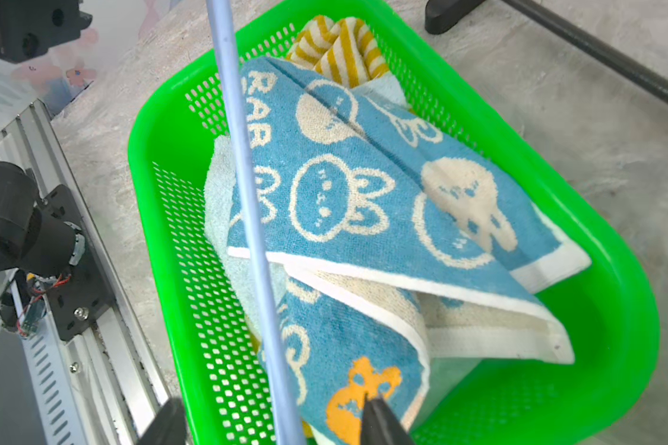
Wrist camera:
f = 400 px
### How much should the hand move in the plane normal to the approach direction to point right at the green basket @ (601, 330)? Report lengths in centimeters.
Move 16.5cm to the right and 6.4cm down.

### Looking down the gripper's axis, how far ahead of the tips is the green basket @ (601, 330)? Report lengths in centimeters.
9.5cm.

